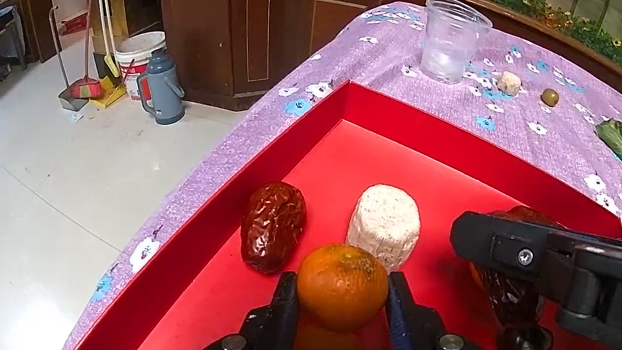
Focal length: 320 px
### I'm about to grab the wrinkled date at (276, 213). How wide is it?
Around 27 mm across.

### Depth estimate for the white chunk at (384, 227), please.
Close to 139 mm.

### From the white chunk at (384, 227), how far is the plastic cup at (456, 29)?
265 mm

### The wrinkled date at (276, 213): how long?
That's around 42 mm.

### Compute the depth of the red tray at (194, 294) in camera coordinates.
Its depth is about 130 mm.

